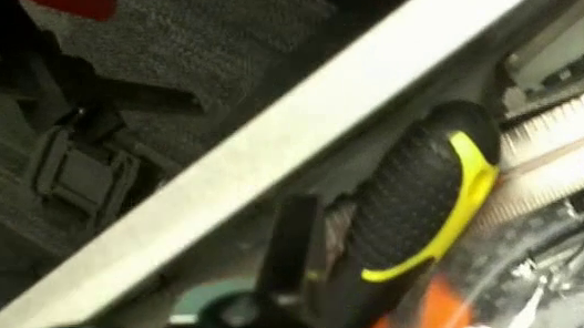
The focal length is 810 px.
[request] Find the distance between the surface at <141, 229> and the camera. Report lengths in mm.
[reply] 241 millimetres
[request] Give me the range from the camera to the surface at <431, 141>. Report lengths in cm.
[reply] 22.8 centimetres
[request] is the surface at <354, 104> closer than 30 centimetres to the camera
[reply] yes
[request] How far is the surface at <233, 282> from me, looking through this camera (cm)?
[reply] 29.5 centimetres
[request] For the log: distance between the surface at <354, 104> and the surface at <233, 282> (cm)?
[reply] 10.6 centimetres
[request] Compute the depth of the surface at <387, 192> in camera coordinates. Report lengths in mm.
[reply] 232 millimetres
